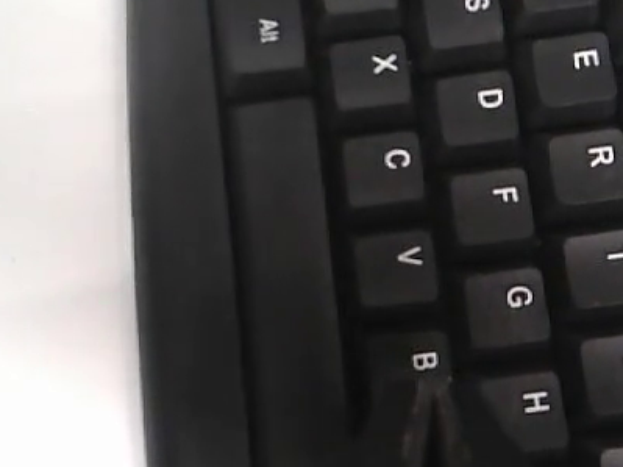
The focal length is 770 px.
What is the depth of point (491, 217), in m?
0.14
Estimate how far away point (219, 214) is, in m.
0.14
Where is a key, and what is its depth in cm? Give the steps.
Location: (258, 17)
Edges: (217, 46), (304, 34)
Size in pixels = sqrt((304 - 217)^2 + (46 - 34)^2) = 88 px
True size: about 1.7 cm
Distance = focal length * true size / size in pixels = 770 * 1.7 / 88 = 14.9 cm
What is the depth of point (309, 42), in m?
0.15
